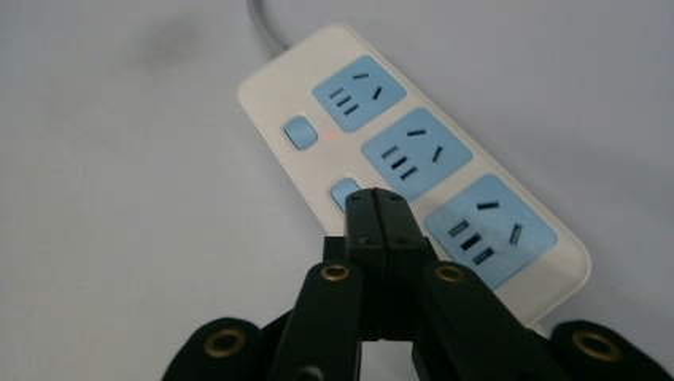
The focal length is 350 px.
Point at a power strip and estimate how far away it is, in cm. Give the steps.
Location: (356, 132)
Edges: (271, 64), (539, 317)
Span in pixels = √((539 − 271)² + (317 − 64)²) = 369 px
Physical span ≈ 16.3 cm
Depth = focal length × physical span ÷ span in pixels = 350 × 16.3 ÷ 369 = 15.5 cm
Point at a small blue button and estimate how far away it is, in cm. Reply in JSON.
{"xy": [298, 129], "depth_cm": 16.1}
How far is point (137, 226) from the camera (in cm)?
19.3
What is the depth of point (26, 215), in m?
0.215
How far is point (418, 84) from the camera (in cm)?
19.2
